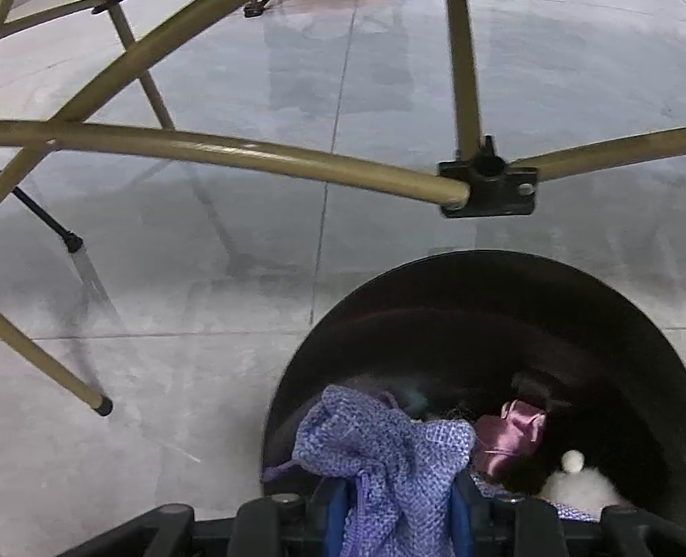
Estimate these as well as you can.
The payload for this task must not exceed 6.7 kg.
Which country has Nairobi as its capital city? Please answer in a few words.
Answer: Kenya
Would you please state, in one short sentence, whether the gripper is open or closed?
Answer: The gripper is closed on a woven purple pouch.
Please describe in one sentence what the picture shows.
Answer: A gripper holds a woven purple pouch over a round black container with other items inside, beside a tan tubular frame on a grey floor.
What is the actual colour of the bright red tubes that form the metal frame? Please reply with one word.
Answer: Tan
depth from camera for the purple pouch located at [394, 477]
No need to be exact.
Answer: 122 mm
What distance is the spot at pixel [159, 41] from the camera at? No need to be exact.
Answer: 185 mm
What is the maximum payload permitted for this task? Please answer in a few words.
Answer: 6.7 kg
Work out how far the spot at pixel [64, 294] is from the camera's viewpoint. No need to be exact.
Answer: 673 mm
